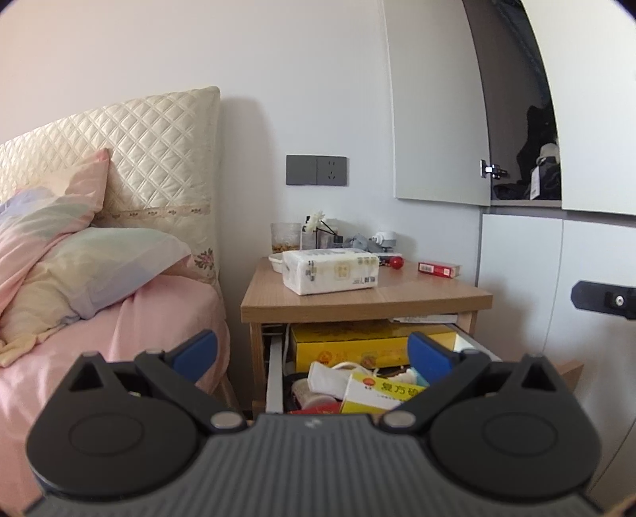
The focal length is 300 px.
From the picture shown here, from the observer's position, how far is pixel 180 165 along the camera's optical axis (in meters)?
0.611

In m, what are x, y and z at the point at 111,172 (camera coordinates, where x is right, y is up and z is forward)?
(-0.515, 0.232, 0.586)

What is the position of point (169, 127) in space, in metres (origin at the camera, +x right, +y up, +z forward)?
(-0.355, 0.333, 0.596)

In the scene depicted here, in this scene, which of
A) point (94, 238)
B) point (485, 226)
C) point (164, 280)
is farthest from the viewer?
point (485, 226)

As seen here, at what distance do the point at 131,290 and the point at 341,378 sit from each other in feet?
1.109

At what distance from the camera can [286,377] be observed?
0.381m

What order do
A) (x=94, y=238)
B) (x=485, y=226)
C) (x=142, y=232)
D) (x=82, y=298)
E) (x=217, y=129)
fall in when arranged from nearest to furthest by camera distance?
(x=82, y=298), (x=94, y=238), (x=142, y=232), (x=217, y=129), (x=485, y=226)

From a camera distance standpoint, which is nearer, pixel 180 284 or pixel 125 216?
pixel 180 284

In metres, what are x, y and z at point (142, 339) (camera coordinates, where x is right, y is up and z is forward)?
(-0.217, -0.093, 0.315)

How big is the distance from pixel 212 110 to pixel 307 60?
319 mm

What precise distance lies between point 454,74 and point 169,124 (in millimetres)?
862

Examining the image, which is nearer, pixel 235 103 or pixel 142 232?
pixel 142 232

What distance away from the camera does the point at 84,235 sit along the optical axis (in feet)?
1.217

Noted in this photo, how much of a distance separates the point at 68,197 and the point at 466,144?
108.2 centimetres

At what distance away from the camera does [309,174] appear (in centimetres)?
77.5

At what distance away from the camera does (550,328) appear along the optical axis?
0.538 m

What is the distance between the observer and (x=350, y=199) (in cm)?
80.0

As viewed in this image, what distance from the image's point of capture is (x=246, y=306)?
1.212 feet

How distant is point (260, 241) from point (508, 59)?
44.18 inches

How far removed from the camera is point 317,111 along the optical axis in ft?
2.446

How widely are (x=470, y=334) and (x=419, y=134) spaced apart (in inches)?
23.54

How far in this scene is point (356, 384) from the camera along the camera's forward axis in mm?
312

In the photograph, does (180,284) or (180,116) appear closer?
(180,284)
